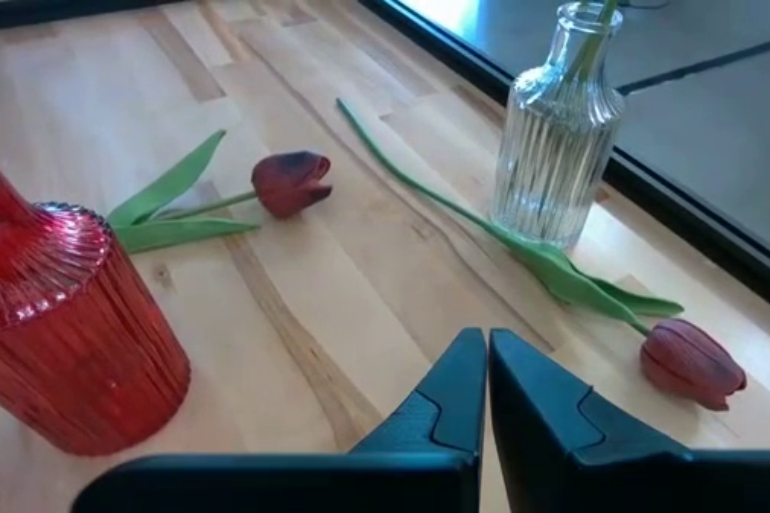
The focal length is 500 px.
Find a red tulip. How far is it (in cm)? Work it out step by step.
Location: (690, 366)
Endpoints: (671, 394), (711, 340)
Size in the image = √((711 − 671)² + (394 − 340)²) = 67 px
Physical size ≈ 3.0 cm
Depth = focal length × physical size ÷ size in the image = 500 × 3.0 ÷ 67 = 22.4 cm
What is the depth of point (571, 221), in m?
0.29
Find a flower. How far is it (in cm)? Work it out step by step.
Location: (288, 174)
Endpoints: (285, 154), (303, 208)
Size in the image = √((303 − 285)² + (208 − 154)²) = 57 px
Physical size ≈ 3.2 cm
Depth = focal length × physical size ÷ size in the image = 500 × 3.2 ÷ 57 = 28.1 cm
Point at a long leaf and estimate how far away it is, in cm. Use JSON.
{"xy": [575, 288], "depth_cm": 25.4}
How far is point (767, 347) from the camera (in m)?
0.26
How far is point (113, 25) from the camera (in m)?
0.46
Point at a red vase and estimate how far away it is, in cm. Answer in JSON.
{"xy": [75, 355], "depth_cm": 16.0}
